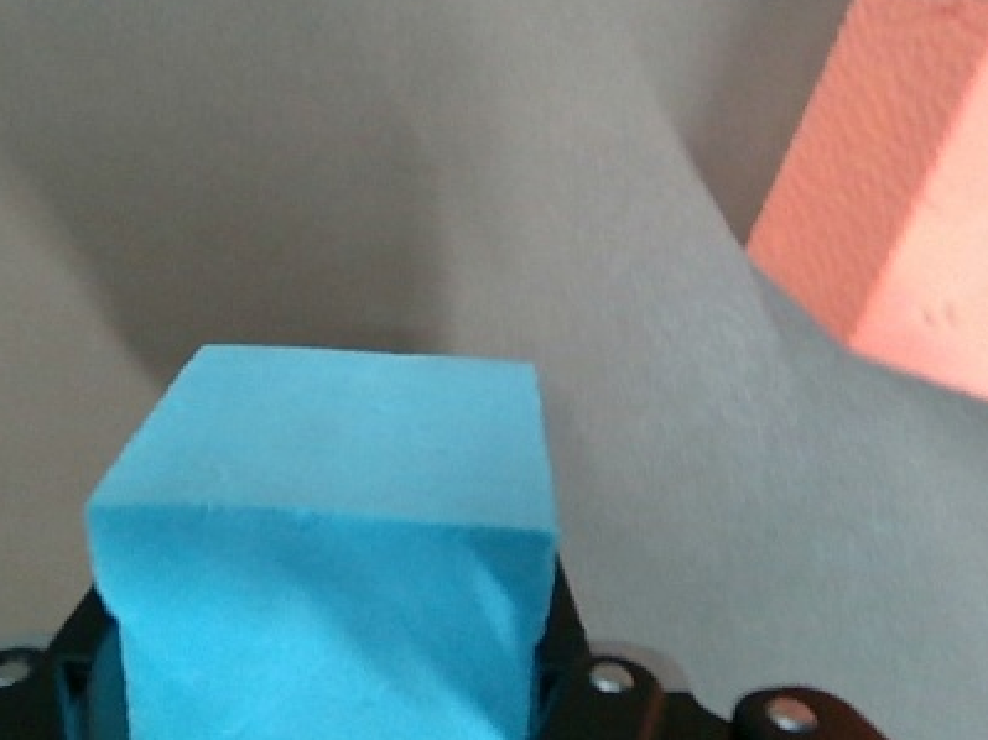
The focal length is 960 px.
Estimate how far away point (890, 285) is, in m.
0.15
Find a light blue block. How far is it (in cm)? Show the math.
Pixel: (323, 528)
Edges: (102, 592), (548, 592)
Apparent span = 548 - 102 = 446 px
True span: about 5.7 cm
Depth = focal length * true span / apparent span = 960 * 5.7 / 446 = 12.3 cm
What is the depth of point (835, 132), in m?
0.18
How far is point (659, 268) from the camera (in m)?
0.21
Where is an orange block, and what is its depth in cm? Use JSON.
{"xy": [971, 214], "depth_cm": 14.7}
